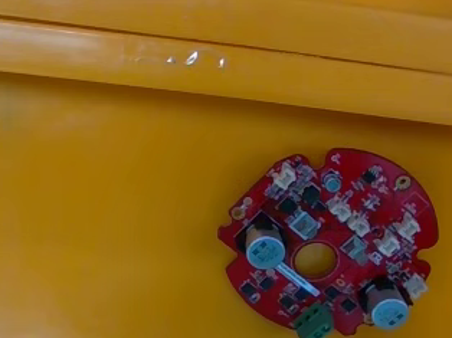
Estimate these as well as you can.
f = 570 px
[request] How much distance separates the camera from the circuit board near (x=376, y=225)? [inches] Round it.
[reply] 10
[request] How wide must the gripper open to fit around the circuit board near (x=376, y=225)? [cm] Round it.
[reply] 9
